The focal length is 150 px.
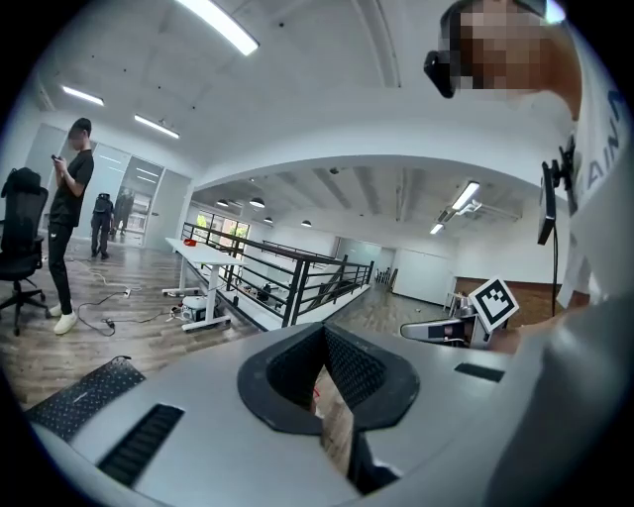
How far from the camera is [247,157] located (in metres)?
2.379

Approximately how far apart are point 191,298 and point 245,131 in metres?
3.655

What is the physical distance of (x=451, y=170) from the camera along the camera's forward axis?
105.3 cm

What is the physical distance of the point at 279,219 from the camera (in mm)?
7224

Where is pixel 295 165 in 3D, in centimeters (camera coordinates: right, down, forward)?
(-33.9, -117.3, 185.0)

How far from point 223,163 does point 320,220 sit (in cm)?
457.8

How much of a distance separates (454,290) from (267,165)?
699.0cm

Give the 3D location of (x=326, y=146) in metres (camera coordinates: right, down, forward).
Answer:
(0.069, -1.274, 1.571)

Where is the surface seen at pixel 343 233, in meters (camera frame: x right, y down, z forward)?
(0.994, -0.828, 6.474)

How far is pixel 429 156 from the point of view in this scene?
1.040 meters

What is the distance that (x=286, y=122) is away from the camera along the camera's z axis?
2.042 m

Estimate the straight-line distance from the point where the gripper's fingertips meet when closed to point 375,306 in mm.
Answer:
4170

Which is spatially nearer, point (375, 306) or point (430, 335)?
point (430, 335)

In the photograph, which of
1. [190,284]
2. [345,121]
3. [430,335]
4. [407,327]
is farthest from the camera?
[190,284]

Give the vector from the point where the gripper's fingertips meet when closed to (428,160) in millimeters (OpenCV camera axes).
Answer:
(996, -905, 974)

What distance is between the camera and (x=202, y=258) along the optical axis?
1.127 metres

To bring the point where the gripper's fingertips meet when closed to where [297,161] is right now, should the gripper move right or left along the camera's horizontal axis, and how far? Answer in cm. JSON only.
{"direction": "left", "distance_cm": 30.6}

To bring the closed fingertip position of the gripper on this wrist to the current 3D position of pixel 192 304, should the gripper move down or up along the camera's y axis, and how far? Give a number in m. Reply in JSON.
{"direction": "down", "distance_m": 0.507}

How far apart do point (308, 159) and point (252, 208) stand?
212.67 inches

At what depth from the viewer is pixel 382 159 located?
4.316 ft

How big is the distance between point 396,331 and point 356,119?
3.368 m

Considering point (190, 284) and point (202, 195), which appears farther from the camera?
point (202, 195)

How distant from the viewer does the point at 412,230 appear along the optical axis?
5.416 m

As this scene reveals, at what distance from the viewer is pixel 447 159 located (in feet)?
3.165

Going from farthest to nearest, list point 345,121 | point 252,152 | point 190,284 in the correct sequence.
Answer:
point 252,152, point 190,284, point 345,121

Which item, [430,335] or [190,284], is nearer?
[430,335]

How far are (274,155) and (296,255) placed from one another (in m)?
1.604
